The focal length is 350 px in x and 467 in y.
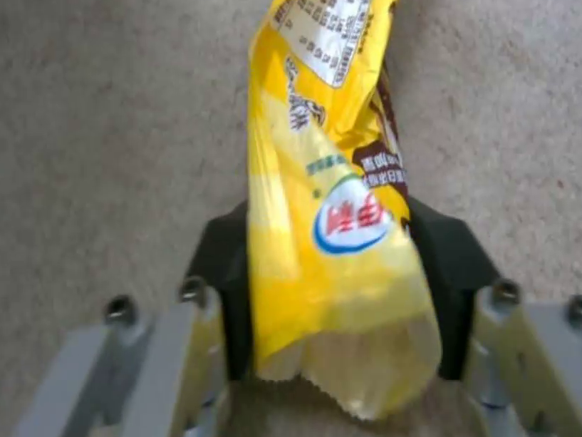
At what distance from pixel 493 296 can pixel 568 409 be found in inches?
1.11

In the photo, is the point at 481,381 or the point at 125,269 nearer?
the point at 481,381

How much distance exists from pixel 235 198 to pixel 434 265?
81 mm

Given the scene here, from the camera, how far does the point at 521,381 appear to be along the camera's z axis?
7.0 cm

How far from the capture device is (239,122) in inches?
5.97

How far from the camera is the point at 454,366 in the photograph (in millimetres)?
88

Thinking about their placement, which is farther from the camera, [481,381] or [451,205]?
[451,205]

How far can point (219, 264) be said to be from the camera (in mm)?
94

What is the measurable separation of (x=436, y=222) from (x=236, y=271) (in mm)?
60

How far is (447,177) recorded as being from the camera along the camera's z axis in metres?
0.144

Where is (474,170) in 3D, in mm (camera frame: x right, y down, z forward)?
(78, -15, 143)

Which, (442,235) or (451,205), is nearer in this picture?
(442,235)

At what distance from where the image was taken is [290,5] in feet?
0.401

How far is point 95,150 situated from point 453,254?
13.3 cm

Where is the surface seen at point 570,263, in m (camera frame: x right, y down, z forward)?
(0.109, 0.013, 0.129)

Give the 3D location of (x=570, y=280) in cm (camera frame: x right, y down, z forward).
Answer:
(10.8, 1.8, 12.8)

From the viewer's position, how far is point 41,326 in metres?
0.114

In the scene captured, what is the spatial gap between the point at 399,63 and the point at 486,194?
0.198ft

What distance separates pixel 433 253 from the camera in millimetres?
95

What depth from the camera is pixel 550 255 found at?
5.13 inches

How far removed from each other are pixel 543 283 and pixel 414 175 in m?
0.058
